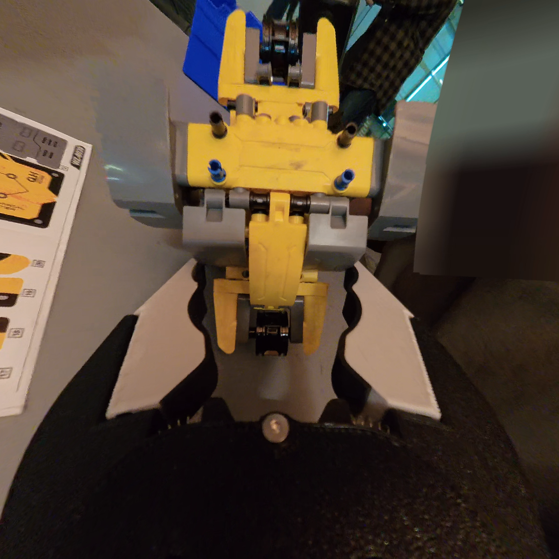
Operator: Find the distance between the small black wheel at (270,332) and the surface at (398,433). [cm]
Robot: The direct distance between the small black wheel at (270,332) and the surface at (398,433) works out to 8.6 centimeters.
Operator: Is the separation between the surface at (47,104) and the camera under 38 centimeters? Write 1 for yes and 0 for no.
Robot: 1
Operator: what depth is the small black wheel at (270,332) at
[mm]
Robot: The distance from the camera to the small black wheel at (270,332) is 135 millimeters.
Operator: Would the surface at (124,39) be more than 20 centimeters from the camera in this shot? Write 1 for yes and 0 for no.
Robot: 1
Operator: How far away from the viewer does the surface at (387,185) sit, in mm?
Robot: The surface at (387,185) sits 87 millimeters from the camera.
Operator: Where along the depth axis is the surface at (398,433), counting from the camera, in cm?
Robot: The distance between the lens and the surface at (398,433) is 5.6 centimeters.
